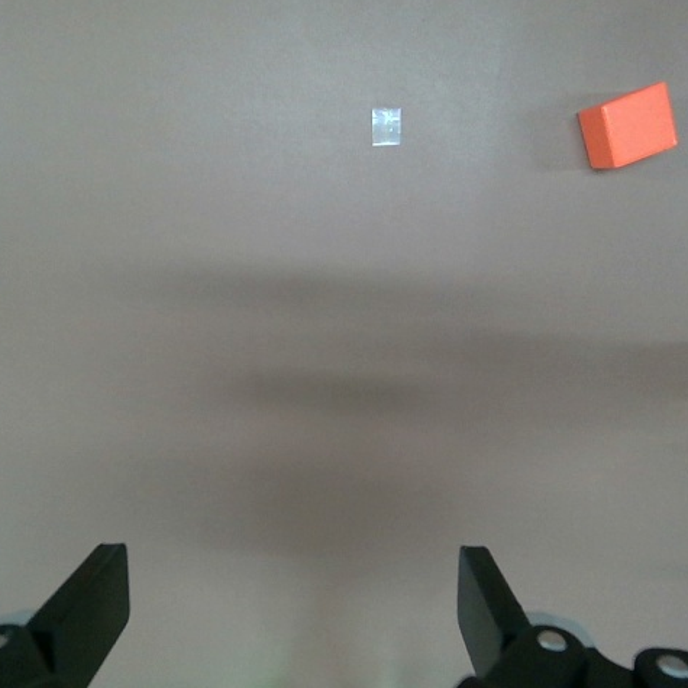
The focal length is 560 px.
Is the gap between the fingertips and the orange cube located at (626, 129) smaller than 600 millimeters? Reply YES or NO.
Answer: YES
